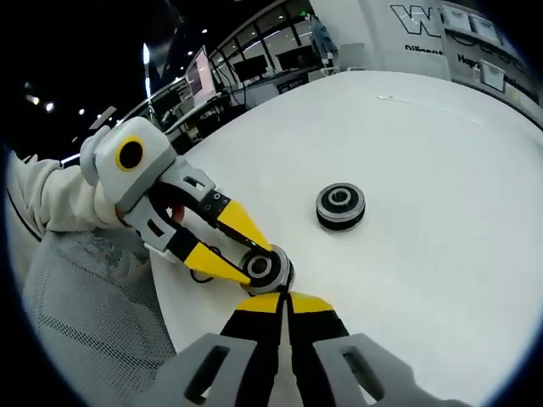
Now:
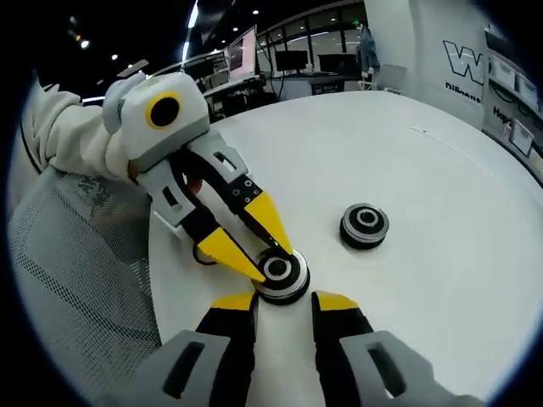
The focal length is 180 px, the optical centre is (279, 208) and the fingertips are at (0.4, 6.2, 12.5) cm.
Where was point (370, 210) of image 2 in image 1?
[342, 189]
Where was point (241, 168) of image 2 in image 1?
[209, 184]
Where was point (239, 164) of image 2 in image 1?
[207, 182]
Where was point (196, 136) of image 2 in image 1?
[165, 168]
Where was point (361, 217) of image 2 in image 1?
[333, 198]
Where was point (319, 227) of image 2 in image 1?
[297, 217]
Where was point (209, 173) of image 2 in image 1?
[184, 197]
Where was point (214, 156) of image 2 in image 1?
[184, 181]
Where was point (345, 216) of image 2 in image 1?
[318, 201]
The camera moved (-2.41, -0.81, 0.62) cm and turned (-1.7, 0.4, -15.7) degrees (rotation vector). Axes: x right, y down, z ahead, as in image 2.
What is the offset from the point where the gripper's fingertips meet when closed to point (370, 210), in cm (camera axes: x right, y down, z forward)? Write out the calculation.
Same point in image 1: (342, 189)
Lens distortion: too large to triangulate
Depth ≈ 14.1 cm
Right of the camera ≈ 7.8 cm
Down from the camera ≈ 0.2 cm
From the fingertips = (right, down, depth) - fingertips = (7.8, 0.2, 14.1) - (0.4, 6.2, 12.5) = (7.4, -6.0, 1.6) cm
If I closed now, would that point be between the fingertips? no
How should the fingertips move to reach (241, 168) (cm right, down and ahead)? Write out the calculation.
Same point in image 1: (209, 184)
Lens distortion: too large to triangulate
Depth ≈ 13.5 cm
Right of the camera ≈ -3.0 cm
Down from the camera ≈ -3.2 cm
From the fingertips = (right, down, depth) - fingertips = (-3.0, -3.2, 13.5) - (0.4, 6.2, 12.5) = (-3.4, -9.4, 1.0) cm
If I closed now, would that point be between the fingertips? no
